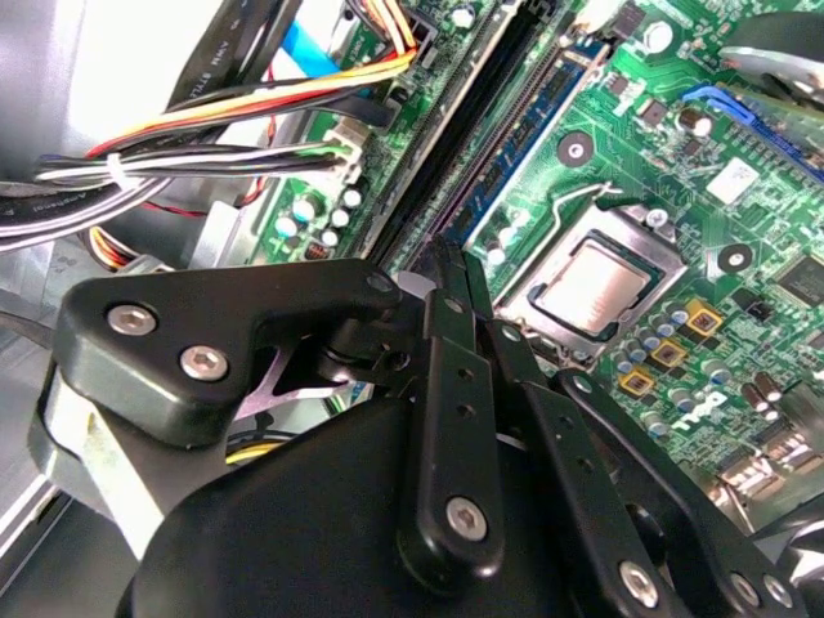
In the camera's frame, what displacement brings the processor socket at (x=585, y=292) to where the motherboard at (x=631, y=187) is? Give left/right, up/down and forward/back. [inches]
0.4 inches right; 1.4 inches up; 0.7 inches back
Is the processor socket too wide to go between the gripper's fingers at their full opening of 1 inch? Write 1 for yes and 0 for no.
1
